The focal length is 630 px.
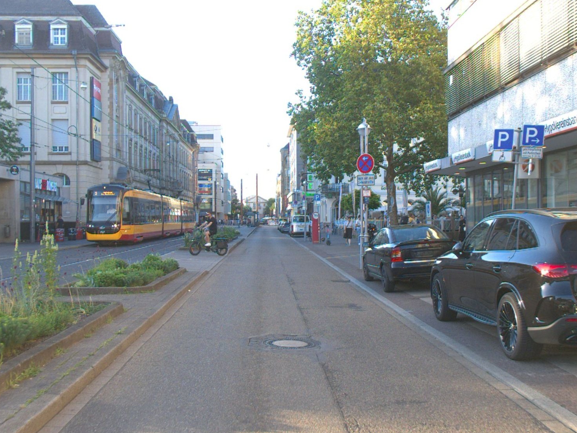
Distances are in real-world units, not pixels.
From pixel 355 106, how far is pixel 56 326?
33969mm

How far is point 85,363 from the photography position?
6322mm

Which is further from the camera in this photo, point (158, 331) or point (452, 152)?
point (452, 152)

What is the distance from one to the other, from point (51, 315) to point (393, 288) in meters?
8.10

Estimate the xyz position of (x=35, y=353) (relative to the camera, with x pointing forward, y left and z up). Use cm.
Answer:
(623, 251, -129)

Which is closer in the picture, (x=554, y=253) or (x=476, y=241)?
(x=554, y=253)

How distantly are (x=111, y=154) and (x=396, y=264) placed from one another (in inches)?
2316

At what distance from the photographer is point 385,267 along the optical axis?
47.1ft

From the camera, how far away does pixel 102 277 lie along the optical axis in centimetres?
1231

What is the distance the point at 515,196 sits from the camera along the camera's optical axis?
62.7 feet

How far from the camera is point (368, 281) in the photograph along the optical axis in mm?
16491

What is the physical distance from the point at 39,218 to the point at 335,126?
20.9 metres

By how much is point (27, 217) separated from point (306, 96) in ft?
66.7

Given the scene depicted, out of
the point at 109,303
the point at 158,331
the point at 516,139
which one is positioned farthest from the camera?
the point at 516,139

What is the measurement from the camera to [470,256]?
8.96 m

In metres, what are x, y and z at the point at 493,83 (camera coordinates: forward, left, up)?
(19.13, -6.20, 3.81)

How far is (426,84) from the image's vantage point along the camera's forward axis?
35657mm

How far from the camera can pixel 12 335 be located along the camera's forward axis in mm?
6159

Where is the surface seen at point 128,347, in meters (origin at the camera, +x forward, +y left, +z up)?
(7.59, 1.93, -1.51)

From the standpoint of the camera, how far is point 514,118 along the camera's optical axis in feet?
58.2

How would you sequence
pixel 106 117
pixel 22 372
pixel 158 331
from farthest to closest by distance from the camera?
pixel 106 117
pixel 158 331
pixel 22 372

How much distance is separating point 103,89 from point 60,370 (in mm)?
65874

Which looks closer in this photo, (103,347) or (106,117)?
(103,347)
